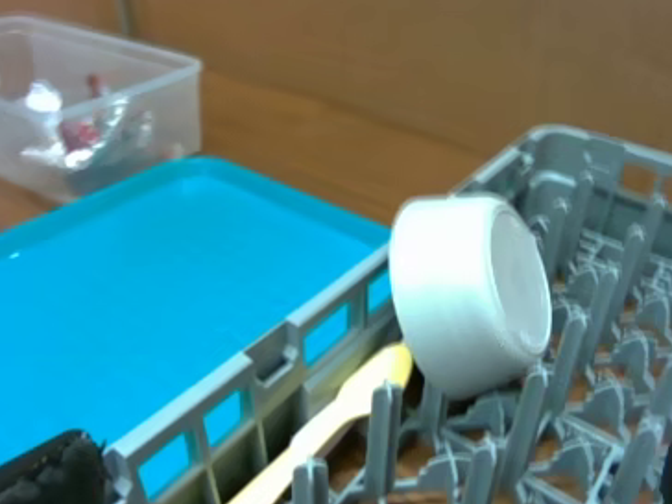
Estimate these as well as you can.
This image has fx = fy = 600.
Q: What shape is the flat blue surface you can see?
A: Rectangular with rounded corners
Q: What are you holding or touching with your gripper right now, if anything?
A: Your gripper doesn't appear to be holding or touching anything.
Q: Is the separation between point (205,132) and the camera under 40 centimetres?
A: Nope
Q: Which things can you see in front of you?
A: Dish rack, white bowl, utensil with a yellow end, blue tray, clear plastic bin with shiny items
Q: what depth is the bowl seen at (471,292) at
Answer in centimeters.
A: 28.4
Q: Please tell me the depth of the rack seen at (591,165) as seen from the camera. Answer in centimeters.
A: 47.6
